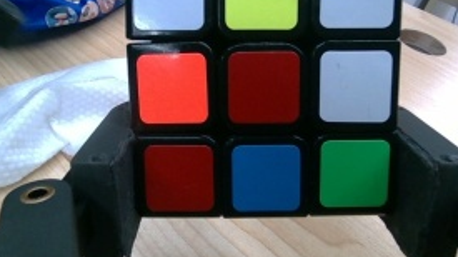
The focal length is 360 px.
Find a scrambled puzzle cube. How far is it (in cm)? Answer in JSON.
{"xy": [262, 80], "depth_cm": 7.7}
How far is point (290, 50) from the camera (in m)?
0.08
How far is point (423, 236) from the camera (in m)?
0.07
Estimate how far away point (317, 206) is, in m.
0.08
